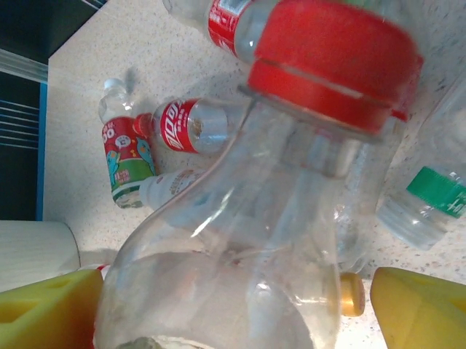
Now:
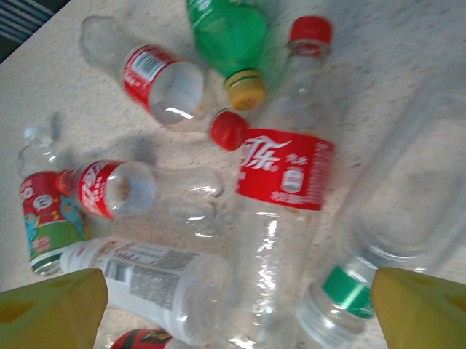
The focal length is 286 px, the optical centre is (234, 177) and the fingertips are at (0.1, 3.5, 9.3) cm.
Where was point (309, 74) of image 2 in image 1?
out of view
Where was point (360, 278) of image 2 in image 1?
[453, 175]
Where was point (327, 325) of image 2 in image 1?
[412, 223]
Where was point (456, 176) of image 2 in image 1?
out of view
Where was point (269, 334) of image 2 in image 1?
[347, 243]
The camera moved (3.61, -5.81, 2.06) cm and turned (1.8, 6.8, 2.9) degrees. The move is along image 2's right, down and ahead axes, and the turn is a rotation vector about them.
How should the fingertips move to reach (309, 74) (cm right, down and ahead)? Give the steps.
Same point in image 1: out of view, so can't triangulate
Estimated depth ≈ 19.9 cm
Right of the camera = (x − centre x) × depth ÷ focal length = (309 − 234) × 19.9 ÷ 286 = 5.2 cm
Down from the camera = (y − centre y) × depth ÷ focal length = (74 − 177) × 19.9 ÷ 286 = -7.2 cm
From the fingertips = (right, down, depth) − fingertips = (5.2, -7.2, 19.9) − (0.1, 3.5, 9.3) = (5.1, -10.7, 10.6) cm
Is that point where the fingertips would close? no
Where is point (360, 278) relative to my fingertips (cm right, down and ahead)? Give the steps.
Same point in image 1: (453, 175)
Lens distortion: small
Without the rotation = (453, 175) rotated by (-1.8, -6.8, -2.9) degrees = (403, 174)
Parallax in y = 174 − 278 = -104 px
Pixels from centre = 174 − 177 = -3 px
Depth = (focal length × move down − pixels from centre × move ahead) ÷ parallax = (286 × (-5.81) − (-3) × 2.06) ÷ (-104) = (-1661.66 − (-6.18)) ÷ (-104) = -1655.48 ÷ (-104) = 15.9 cm
Right of the camera = (x − centre x) × depth ÷ focal length = (360 − 234) × 15.9 ÷ 286 = 7.0 cm
Down from the camera = (y − centre y) × depth ÷ focal length = (278 − 177) × 15.9 ÷ 286 = 5.6 cm
From the fingertips = (right, down, depth) − fingertips = (7.0, 5.6, 15.9) − (0.1, 3.5, 9.3) = (6.9, 2.1, 6.6) cm
Is that point where the fingertips would close? no
